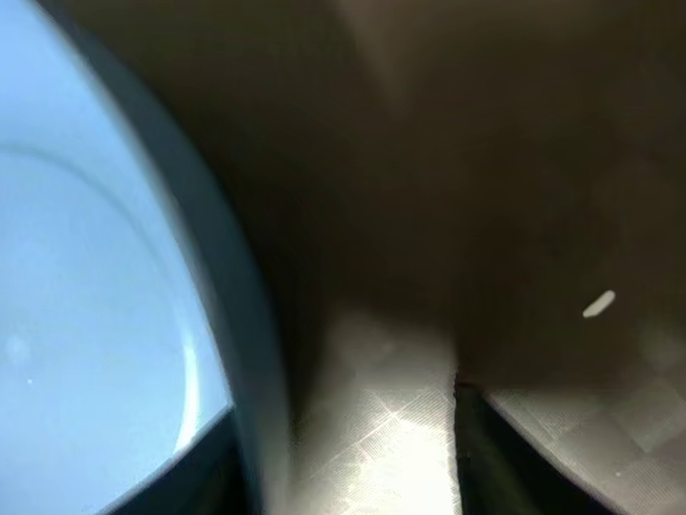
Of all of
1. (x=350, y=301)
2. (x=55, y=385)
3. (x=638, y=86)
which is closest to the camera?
(x=638, y=86)

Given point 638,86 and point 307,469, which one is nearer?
point 638,86

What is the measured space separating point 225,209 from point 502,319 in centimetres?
6.6

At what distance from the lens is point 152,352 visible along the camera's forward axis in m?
0.118

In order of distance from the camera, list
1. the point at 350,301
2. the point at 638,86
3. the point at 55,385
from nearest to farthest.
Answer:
the point at 638,86 < the point at 350,301 < the point at 55,385

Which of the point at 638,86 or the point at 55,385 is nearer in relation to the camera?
the point at 638,86

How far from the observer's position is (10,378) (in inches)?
5.30

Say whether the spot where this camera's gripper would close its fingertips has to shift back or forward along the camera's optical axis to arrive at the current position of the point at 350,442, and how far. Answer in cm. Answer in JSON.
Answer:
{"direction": "forward", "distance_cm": 1.8}

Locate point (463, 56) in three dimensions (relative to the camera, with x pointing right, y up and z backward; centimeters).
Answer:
(2.4, 4.0, -9.2)

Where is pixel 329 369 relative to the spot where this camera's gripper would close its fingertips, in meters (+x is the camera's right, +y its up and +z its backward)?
(-0.005, 0.008, -0.016)

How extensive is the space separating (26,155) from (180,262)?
5.0 centimetres

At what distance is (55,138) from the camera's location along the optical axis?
0.115 meters

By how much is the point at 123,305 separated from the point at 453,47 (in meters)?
0.098

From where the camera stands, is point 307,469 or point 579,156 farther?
point 307,469

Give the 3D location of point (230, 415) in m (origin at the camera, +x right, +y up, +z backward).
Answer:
(-0.020, -0.028, -0.082)

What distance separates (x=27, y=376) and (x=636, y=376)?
0.154 metres

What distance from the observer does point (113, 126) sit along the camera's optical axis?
0.361 ft

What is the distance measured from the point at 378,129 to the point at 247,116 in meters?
0.031

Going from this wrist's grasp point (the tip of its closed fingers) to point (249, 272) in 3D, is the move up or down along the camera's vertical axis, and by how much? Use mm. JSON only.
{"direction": "up", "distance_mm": 31}

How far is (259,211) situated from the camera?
0.109m

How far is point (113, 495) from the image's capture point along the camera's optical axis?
0.131m

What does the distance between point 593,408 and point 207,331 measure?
8.8 cm

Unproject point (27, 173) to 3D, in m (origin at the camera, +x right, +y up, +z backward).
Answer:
(-0.081, 0.021, -0.119)

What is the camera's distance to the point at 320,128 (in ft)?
0.336

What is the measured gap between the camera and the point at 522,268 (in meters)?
0.095

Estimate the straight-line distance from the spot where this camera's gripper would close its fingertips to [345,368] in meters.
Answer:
0.017

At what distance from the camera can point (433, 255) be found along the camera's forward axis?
0.327 ft
